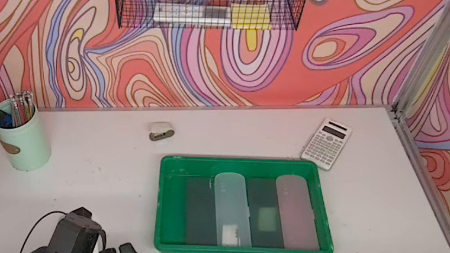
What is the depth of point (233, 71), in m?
1.184
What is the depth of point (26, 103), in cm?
100.6
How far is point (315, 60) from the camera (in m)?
1.158
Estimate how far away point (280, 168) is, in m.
1.053
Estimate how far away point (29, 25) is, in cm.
106.6
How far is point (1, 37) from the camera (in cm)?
108.6
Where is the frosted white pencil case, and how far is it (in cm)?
(232, 208), 101.5 cm
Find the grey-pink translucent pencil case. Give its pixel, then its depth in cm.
(301, 231), 96.6 cm
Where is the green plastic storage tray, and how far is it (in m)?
(223, 207), 1.022 m
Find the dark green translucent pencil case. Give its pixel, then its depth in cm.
(262, 191), 102.6 cm
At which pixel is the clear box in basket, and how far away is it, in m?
(221, 16), 0.841 m
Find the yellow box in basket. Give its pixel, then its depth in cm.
(260, 13), 93.1 cm
